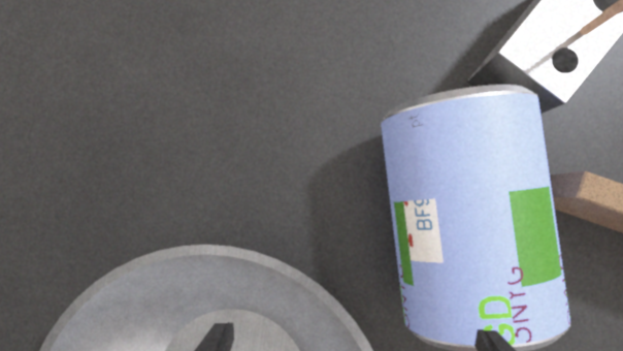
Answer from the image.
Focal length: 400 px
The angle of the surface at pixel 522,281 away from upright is 78°.
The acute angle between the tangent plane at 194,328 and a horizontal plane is 0°.
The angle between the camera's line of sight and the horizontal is 85°.
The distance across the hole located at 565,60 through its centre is 13 mm.
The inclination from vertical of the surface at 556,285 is 49°.
